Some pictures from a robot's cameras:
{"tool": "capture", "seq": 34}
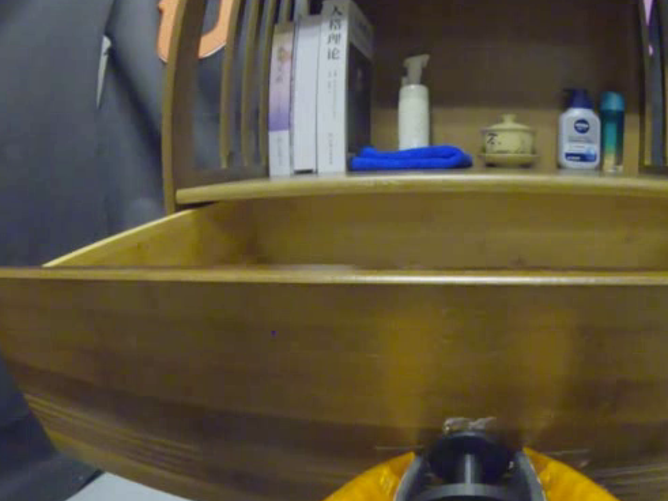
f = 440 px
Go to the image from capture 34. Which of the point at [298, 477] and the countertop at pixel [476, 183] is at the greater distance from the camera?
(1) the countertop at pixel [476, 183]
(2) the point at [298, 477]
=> (1)
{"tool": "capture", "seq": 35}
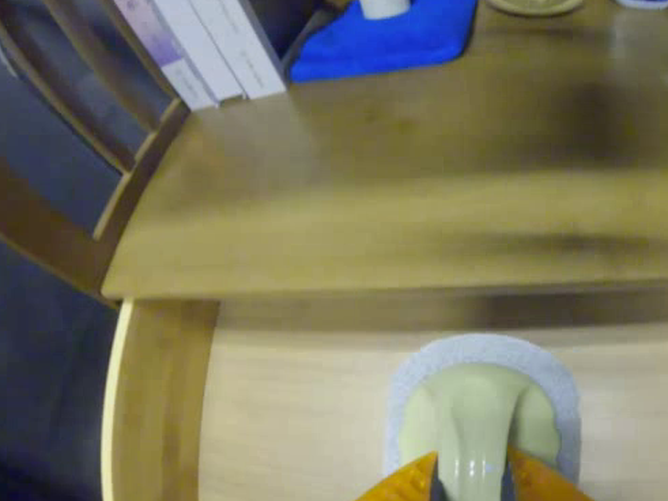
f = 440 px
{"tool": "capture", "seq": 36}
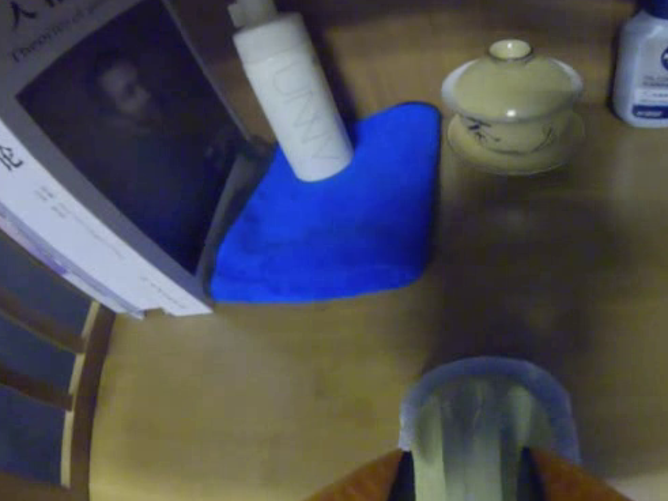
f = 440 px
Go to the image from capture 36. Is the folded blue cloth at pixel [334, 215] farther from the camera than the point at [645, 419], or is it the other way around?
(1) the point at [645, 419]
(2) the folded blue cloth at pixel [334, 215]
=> (2)
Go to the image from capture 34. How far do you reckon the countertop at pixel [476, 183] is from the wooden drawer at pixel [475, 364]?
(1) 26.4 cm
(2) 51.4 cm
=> (1)
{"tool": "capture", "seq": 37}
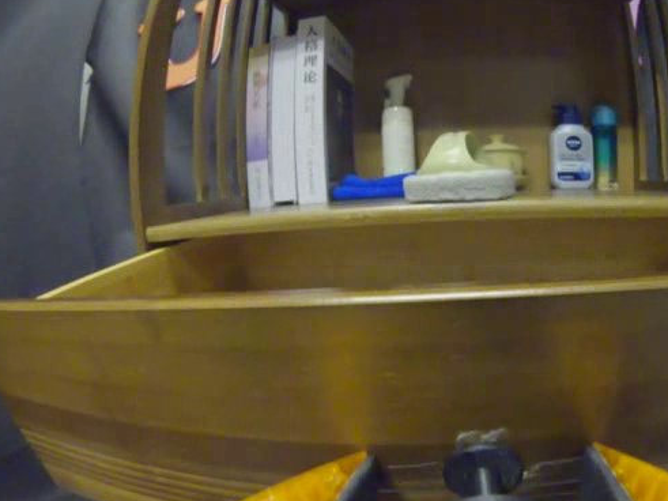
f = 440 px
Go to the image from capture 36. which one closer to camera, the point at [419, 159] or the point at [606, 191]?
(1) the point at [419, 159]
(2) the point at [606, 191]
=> (2)
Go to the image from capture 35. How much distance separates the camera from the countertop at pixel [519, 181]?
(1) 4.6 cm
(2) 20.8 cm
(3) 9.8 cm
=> (2)
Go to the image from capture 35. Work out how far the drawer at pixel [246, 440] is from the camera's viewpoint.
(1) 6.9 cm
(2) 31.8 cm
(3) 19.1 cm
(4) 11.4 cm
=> (2)
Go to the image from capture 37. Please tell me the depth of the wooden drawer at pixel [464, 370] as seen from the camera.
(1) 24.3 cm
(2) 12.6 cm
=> (2)
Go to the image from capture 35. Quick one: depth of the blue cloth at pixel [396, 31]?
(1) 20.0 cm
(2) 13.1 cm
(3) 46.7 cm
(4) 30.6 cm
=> (4)
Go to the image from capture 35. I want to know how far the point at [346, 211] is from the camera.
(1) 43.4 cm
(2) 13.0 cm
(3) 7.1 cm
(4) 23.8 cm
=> (4)
